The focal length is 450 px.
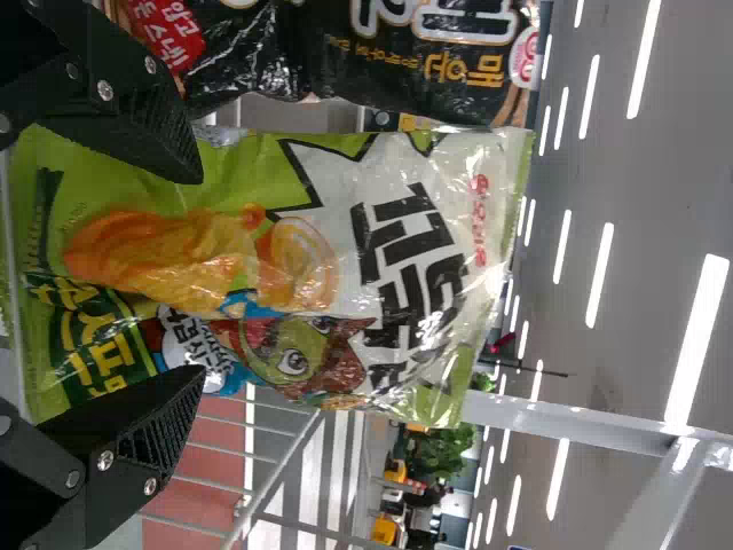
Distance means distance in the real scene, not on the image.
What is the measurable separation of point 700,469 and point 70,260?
299mm

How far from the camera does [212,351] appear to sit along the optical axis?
21.6 centimetres

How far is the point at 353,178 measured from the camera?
0.196 m

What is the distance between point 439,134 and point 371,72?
0.042 meters

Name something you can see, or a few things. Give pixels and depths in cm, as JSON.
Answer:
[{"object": "snack bag", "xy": [395, 258], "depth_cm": 19.6}]

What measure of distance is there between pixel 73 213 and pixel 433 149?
0.482ft

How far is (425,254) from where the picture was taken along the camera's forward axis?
0.202m

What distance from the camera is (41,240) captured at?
157mm

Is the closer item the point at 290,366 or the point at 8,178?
the point at 8,178

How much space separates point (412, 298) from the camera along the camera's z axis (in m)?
0.201

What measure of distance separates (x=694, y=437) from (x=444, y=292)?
0.583 ft

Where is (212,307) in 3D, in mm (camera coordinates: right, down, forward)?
(-61, 14, 173)

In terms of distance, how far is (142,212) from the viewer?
17.8 cm

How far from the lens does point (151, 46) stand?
18.6cm

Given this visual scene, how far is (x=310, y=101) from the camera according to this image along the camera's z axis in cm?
23.6

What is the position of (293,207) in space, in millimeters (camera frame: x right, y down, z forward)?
(-33, -27, 192)

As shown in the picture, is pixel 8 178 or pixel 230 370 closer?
pixel 8 178
